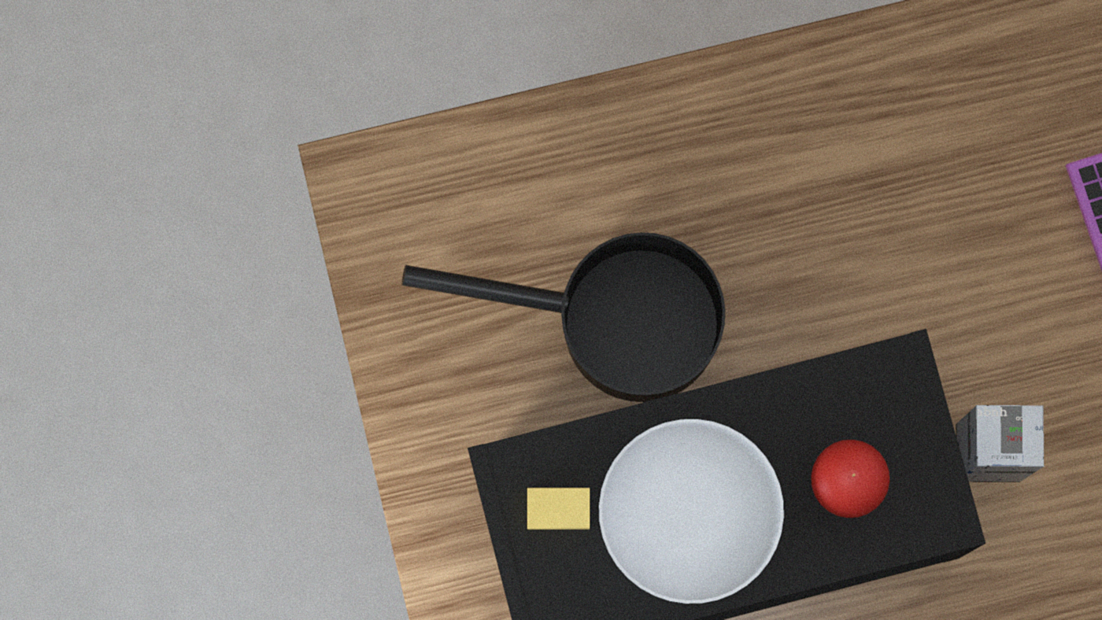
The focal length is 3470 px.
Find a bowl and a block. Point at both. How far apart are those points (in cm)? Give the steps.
Bowl: pixel (691, 511), depth ≈ 341.3 cm
Block: pixel (558, 508), depth ≈ 339.7 cm
Offset in the image plane ≈ 13.1 cm
Depth offset = 341.3 - 339.7 = 1.6 cm
Total distance = √(offset in the image plane² + depth offset²) = √(13.1² + 1.6²) = 13.2 cm
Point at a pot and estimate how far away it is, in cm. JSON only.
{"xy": [621, 312], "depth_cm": 368.7}
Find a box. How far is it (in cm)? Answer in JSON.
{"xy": [1001, 442], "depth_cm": 347.7}
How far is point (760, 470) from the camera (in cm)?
338.7
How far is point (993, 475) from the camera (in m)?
3.583
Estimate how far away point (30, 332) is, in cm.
432.2
